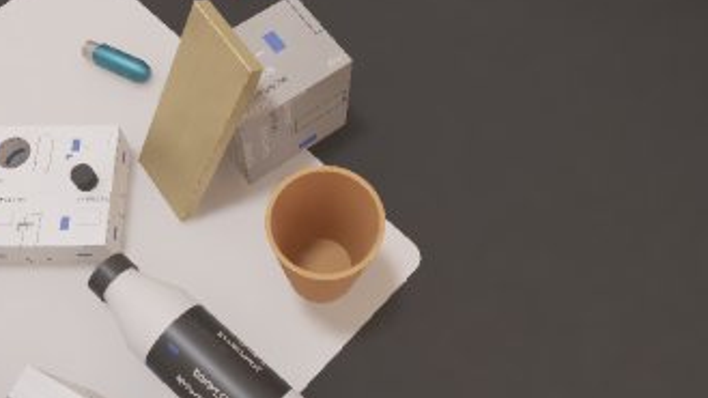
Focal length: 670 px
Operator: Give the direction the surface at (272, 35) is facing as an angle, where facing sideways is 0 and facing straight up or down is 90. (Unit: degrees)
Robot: 90 deg
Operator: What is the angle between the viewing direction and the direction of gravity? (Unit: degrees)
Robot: 22 deg
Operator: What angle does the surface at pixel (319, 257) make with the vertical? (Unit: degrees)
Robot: 90 deg
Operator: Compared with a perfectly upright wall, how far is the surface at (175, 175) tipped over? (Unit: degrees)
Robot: 29 deg
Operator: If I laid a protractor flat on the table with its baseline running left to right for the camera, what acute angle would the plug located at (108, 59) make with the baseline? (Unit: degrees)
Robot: 25 deg
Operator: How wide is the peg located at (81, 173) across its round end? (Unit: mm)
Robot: 15 millimeters
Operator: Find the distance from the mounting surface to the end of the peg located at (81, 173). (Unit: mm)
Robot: 12 millimeters
